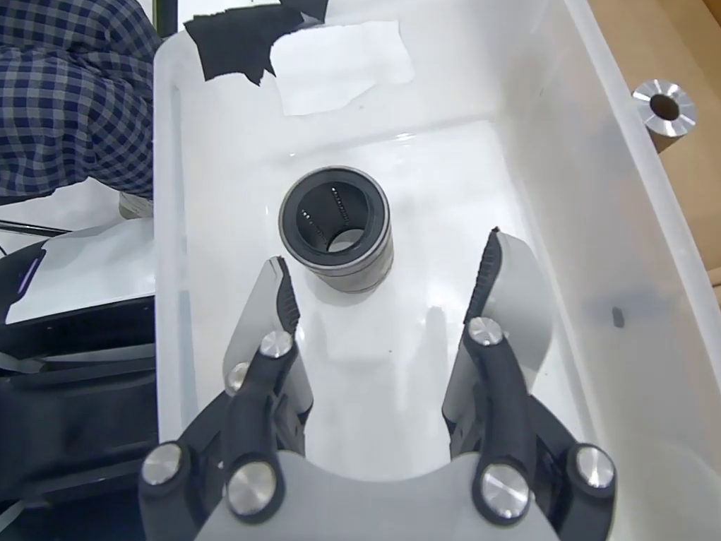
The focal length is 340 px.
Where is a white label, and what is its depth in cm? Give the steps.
Position in the image: (340, 67)
Edge pixels: (277, 81), (405, 48)
Size in the image = √((405 - 277)² + (81 - 48)²) = 132 px
Real size ≈ 7.0 cm
Distance = focal length · real size / size in the image = 340 · 7.0 / 132 = 18.0 cm
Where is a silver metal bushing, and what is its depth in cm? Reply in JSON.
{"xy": [664, 115], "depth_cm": 18.6}
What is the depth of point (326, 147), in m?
0.240
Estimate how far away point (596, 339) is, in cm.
17.6
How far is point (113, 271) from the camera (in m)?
0.473
